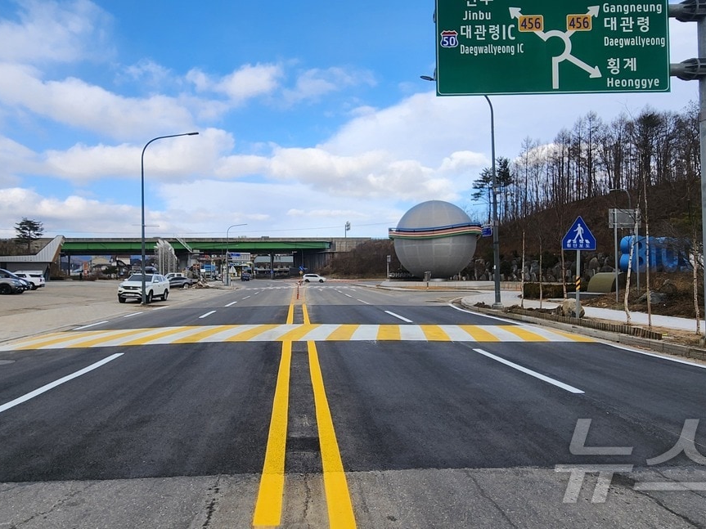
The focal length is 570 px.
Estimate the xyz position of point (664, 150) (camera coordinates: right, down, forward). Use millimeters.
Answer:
(28298, -10460, 54278)

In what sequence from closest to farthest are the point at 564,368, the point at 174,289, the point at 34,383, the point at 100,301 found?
the point at 34,383 → the point at 564,368 → the point at 100,301 → the point at 174,289

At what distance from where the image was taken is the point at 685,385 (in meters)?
8.07

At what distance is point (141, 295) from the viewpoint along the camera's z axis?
96.9 feet

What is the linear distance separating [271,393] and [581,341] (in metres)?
8.62

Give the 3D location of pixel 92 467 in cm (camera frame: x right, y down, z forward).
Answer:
(-205, 160, 430)

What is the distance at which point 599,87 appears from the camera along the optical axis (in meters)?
11.3

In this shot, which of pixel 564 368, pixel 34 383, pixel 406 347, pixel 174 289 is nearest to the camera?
pixel 34 383

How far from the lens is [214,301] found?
32.3m

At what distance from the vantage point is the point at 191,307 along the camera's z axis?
26.0 metres

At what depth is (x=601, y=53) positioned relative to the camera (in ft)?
37.4

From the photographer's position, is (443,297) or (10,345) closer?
(10,345)

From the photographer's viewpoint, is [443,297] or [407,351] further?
[443,297]

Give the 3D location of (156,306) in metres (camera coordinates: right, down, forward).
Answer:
(-10.05, 2.14, 28.13)

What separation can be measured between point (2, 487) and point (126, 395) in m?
2.99

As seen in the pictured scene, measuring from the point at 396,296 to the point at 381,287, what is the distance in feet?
60.3

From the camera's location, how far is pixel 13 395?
6824 millimetres

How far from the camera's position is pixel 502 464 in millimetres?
4574

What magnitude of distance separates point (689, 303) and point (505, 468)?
18031 millimetres

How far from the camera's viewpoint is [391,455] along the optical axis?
15.4ft

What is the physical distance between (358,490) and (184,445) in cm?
180

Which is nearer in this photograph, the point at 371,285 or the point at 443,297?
the point at 443,297

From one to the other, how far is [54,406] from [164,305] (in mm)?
23560
